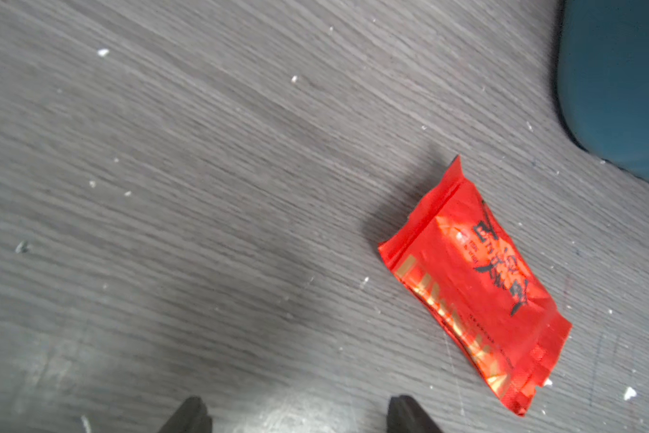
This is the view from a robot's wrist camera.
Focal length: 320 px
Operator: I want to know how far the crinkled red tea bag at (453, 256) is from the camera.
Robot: 12.8 cm, roughly.
